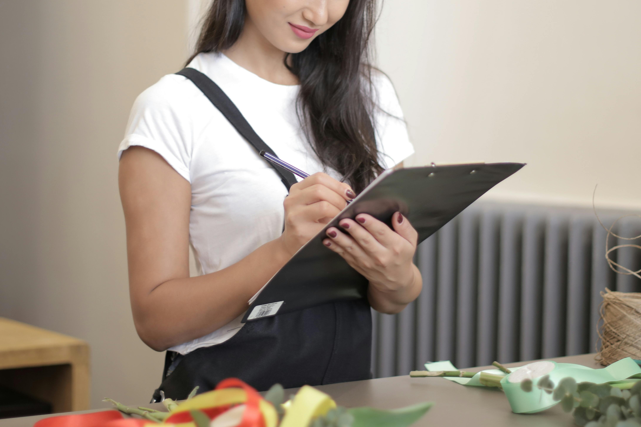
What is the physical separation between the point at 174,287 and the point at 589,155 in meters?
1.46

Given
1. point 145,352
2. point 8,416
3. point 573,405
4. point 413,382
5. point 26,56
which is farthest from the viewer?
point 26,56

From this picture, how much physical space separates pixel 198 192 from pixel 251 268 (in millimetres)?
167

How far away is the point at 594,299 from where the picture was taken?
2.22 metres

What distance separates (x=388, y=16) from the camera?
282 cm

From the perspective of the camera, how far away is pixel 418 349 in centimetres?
258

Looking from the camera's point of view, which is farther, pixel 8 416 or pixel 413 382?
pixel 8 416

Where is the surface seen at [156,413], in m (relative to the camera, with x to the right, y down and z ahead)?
(-0.14, 0.17, 0.86)

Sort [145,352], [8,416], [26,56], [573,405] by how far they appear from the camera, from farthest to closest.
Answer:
[26,56]
[145,352]
[8,416]
[573,405]

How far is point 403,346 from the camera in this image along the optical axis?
2.59m

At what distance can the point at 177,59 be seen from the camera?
9.94 feet

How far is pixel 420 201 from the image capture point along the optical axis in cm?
110

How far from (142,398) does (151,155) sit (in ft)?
6.86

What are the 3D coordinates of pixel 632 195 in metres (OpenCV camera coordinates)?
(0.73, -0.04, 2.30)

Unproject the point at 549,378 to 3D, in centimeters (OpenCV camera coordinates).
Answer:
(22, 16, 95)

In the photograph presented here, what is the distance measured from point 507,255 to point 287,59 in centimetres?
109

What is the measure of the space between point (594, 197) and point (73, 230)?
204 cm

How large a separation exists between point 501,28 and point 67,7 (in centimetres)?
180

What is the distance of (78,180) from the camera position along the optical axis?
11.7ft

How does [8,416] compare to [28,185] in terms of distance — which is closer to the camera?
[8,416]

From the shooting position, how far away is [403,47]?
2.81 m

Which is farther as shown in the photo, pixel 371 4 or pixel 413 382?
pixel 371 4

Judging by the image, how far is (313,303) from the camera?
1.28 metres
